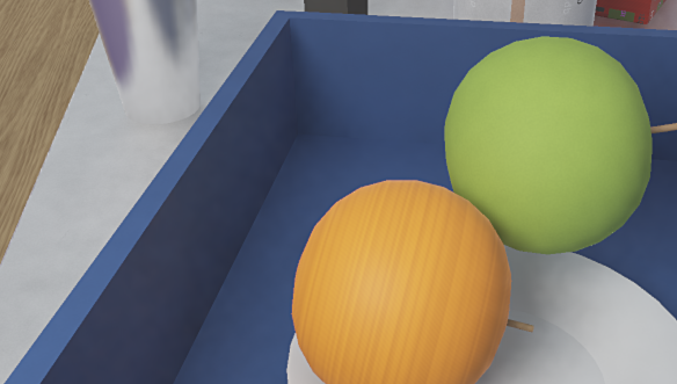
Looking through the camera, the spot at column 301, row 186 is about 441 millimeters away.
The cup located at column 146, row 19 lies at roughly 468 millimeters from the camera.
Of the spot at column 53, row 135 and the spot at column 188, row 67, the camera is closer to the spot at column 188, row 67.
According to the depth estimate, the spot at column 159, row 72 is 490 millimeters from the camera.
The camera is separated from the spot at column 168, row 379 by 319 millimeters.
